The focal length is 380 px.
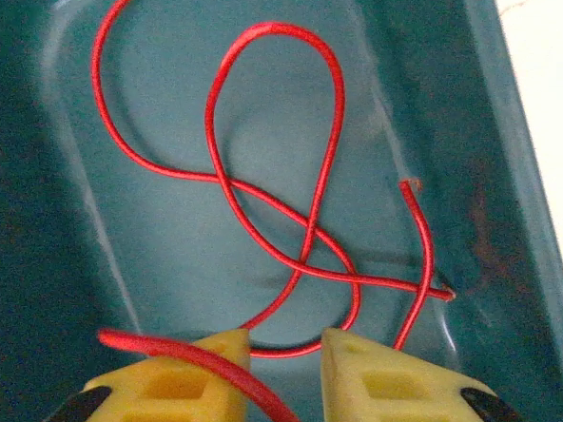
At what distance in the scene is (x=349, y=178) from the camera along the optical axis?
5.58 inches

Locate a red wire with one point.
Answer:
(169,351)

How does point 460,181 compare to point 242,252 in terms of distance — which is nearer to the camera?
point 460,181

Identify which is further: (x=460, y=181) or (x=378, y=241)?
(x=378, y=241)

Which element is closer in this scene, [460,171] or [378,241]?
[460,171]

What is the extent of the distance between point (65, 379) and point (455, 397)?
137 mm

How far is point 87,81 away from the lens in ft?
0.513

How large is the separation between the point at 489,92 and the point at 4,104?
0.167 meters

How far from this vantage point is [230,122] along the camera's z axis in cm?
14.8

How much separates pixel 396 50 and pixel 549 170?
0.231 ft

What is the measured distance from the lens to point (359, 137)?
0.139 metres

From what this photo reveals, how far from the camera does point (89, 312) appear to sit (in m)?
0.155

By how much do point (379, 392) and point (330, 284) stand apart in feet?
0.249

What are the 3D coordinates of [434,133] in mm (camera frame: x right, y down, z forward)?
(46, -23, 112)

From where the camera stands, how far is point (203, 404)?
6.0 cm

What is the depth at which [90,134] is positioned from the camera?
159 mm

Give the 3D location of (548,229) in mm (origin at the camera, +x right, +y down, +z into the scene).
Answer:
(54, 4, 75)

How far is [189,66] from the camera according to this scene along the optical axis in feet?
0.485
